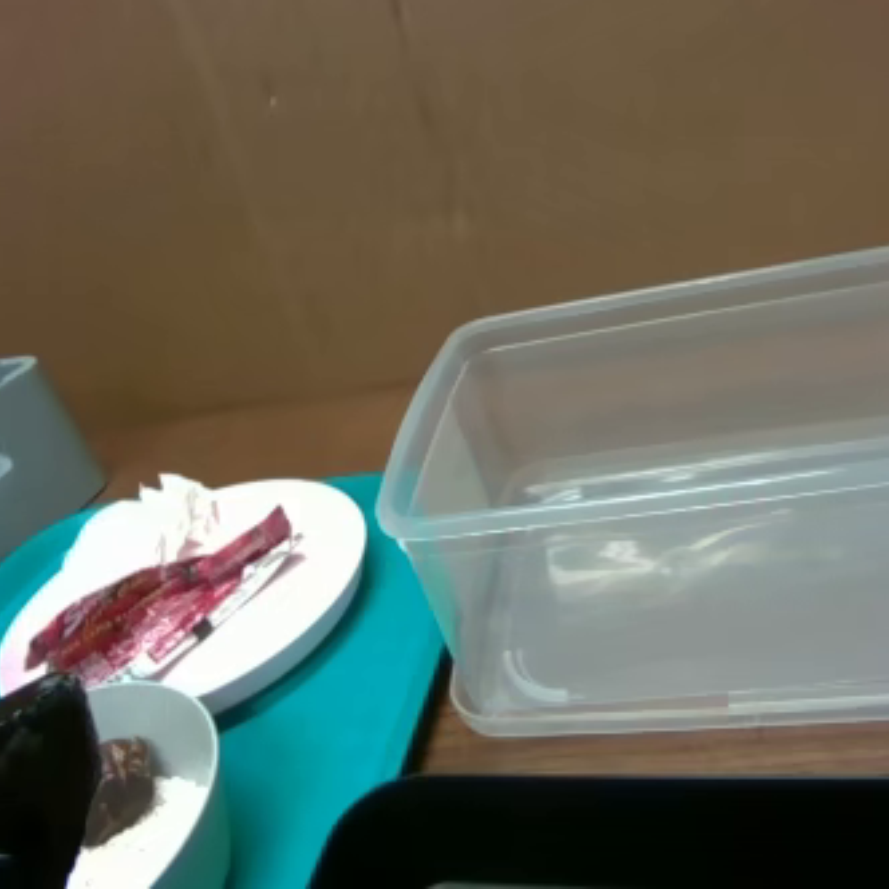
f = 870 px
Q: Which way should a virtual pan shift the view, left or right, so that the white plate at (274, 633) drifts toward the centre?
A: Left
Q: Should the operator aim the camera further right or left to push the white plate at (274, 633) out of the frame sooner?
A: Right
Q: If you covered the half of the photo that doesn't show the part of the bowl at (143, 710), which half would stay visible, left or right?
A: Left
